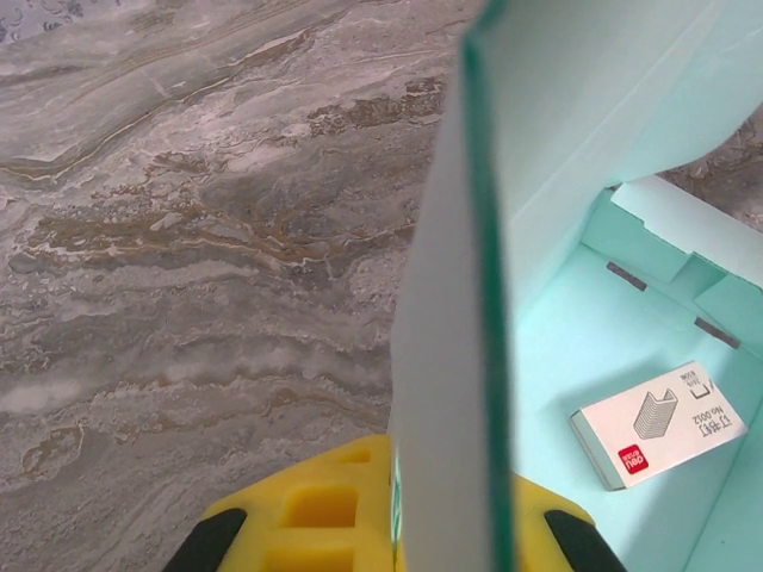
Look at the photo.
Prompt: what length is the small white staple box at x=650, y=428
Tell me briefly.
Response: around 5.8 cm

